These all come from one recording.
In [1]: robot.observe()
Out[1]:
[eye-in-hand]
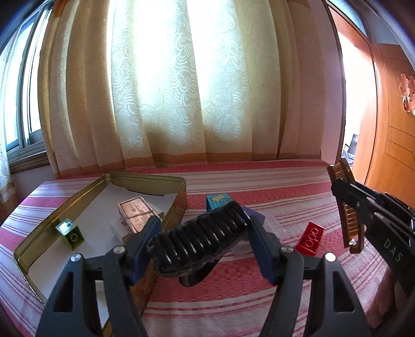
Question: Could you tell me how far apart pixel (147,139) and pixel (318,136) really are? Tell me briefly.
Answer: Approximately 646 mm.

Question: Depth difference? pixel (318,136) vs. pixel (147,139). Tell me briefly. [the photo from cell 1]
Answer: About 88 mm.

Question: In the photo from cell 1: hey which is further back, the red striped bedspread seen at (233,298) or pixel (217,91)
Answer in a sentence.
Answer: It's pixel (217,91).

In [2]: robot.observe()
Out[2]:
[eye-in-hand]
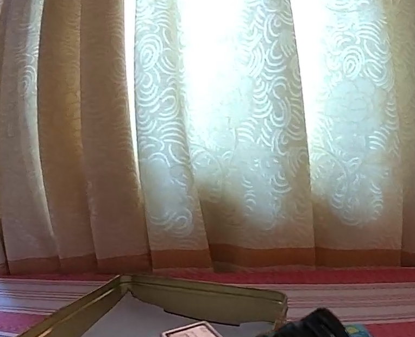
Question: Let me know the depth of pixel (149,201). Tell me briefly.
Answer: About 478 mm.

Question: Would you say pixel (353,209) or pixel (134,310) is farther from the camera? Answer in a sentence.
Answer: That would be pixel (353,209).

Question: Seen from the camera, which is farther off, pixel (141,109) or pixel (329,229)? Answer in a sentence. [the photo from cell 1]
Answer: Pixel (141,109) is further away.

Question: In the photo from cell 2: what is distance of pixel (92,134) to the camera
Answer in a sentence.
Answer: It's about 471 mm away.

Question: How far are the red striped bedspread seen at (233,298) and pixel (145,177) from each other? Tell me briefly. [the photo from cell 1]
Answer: approx 263 mm

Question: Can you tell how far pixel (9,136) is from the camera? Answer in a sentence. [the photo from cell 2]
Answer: It's about 483 mm away.

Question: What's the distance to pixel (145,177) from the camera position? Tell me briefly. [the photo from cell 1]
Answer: Maybe 306 mm.

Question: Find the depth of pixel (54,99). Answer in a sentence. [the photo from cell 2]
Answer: It's roughly 473 mm from the lens.

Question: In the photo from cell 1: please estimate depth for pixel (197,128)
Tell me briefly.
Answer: 430 mm or so.

